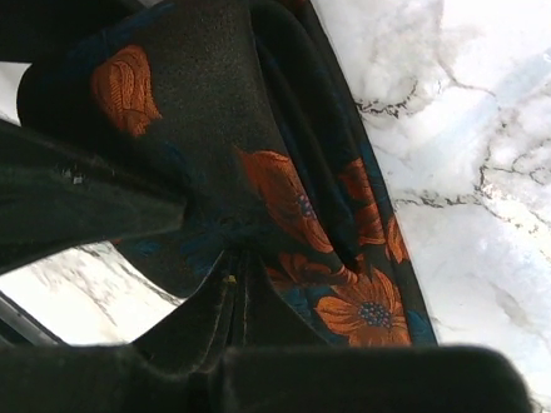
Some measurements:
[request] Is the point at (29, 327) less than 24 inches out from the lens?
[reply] yes
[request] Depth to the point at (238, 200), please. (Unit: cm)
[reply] 12.1 centimetres
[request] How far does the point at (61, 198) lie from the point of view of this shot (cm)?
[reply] 9.8 centimetres
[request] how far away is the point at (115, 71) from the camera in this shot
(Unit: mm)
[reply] 108 millimetres
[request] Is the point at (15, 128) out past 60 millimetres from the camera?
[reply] yes
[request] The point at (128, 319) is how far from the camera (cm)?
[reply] 23.0 centimetres
